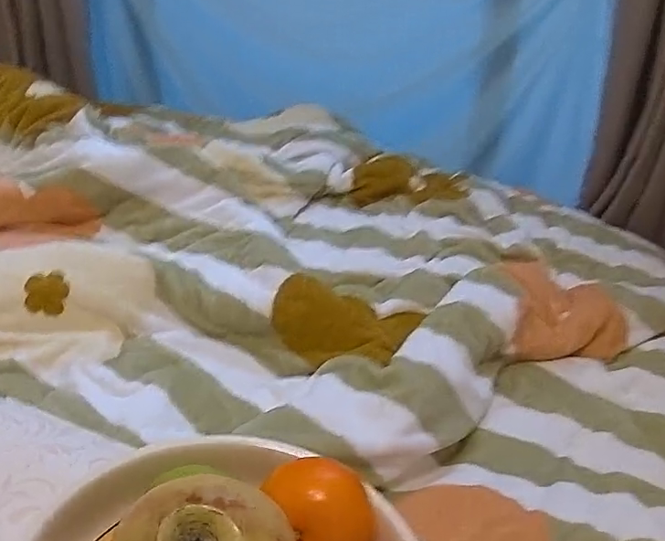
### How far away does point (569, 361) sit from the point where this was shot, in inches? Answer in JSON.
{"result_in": 29.0}

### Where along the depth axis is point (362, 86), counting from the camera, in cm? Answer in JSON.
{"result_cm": 137.6}

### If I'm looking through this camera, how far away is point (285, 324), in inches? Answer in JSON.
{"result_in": 26.3}

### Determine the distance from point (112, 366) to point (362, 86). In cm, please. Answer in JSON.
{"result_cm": 101.7}

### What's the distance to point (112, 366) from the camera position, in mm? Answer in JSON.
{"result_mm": 614}

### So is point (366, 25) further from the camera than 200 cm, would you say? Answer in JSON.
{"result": false}

